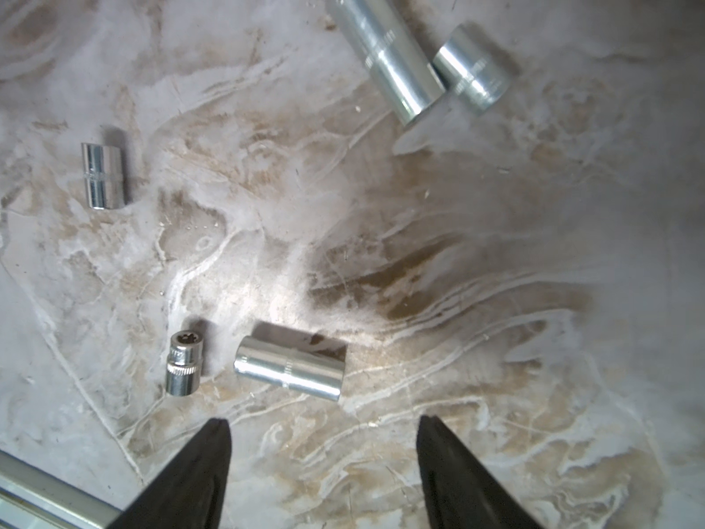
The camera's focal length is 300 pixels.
What's the camera depth reading for the small knurled socket at pixel (182,369) in millimeters? Leave out the unit.
Answer: 130
How far off is point (301,357) from whoever took this picture in millimeters? Leave out the unit.
Answer: 129
Tell me the distance from the viewpoint to point (52,491). Answer in millimeters. Leave out the unit.
Answer: 178
Does point (86,399) appear deeper in the image than point (613,347)? Yes or no?
Answer: Yes.
Find the distance between point (570,279) and the camera. Answer in millimeters. Leave out the unit.
Answer: 125
What's the camera depth reading for point (573,63) in millimeters? Leave out the unit.
Answer: 108
how far point (613,347) from the small knurled socket at pixel (182,369)
Answer in millimeters. Leave out the unit.
Answer: 183
How far away from the viewer does point (408,500) sit in millimeters? Leave out the unit.
Answer: 156
